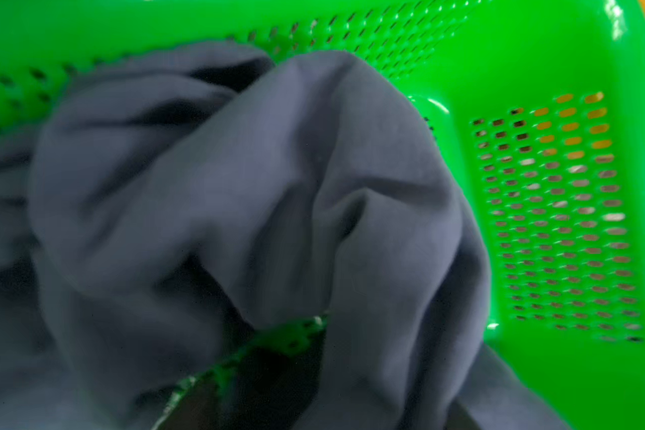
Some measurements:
Q1. What lateral offset do the fingertips have to make up to be aligned with the basket @ (491,10)? In millimetres, please.
A1. 79 millimetres to the right.

Q2. Which way in the onboard image, up or down, gets the tool pointing at the basket @ (491,10)?
A2. Up.

Q3. I want to know how far the basket @ (491,10) is from the camera. In millimetres, please.
A3. 153 millimetres.

